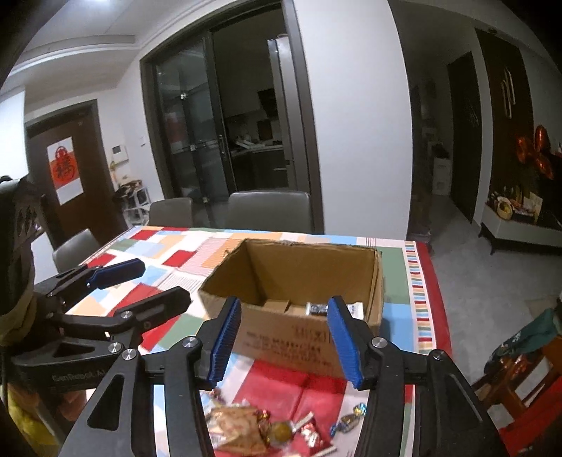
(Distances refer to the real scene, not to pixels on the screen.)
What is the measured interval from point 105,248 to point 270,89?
333.0 cm

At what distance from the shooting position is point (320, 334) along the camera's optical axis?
0.222 meters

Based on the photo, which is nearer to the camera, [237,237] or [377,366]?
[377,366]

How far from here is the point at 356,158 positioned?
47.35 inches

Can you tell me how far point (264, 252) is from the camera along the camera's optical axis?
38.2 centimetres

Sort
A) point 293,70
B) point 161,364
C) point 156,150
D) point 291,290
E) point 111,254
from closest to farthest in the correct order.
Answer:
point 161,364 → point 291,290 → point 111,254 → point 293,70 → point 156,150

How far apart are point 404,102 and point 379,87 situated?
0.162 m

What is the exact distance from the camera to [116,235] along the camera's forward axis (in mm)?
1918

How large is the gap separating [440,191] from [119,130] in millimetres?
4400

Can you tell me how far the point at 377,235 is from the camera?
1410 millimetres

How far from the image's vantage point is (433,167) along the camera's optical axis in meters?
2.549

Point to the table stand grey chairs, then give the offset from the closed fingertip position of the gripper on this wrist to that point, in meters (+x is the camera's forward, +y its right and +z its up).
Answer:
(269, 210), offset (0.666, -0.055, 0.153)

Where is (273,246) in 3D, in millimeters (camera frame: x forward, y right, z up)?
(369, -19, -8)

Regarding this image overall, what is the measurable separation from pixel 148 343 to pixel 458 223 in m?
2.900

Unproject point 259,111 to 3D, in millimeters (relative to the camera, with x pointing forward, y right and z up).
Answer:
(3356, -444, 2320)

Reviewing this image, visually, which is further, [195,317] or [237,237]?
[237,237]

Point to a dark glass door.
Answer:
(196,116)

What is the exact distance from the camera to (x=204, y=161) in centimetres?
171.2

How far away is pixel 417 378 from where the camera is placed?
6.2 cm
